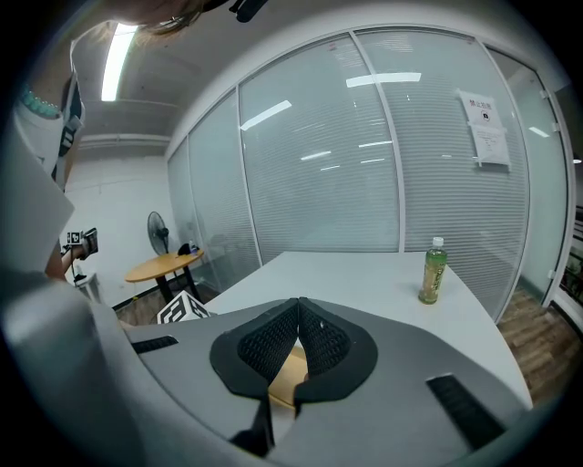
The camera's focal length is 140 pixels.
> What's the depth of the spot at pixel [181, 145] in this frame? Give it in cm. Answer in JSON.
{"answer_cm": 155}
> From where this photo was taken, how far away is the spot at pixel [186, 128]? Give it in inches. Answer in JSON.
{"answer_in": 56}
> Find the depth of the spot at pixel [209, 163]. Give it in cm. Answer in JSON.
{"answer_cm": 129}
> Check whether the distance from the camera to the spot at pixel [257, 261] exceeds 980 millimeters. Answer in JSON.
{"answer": true}
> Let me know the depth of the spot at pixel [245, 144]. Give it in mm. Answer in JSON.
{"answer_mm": 1022}
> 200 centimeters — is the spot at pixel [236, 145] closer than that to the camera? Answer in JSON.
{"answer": true}
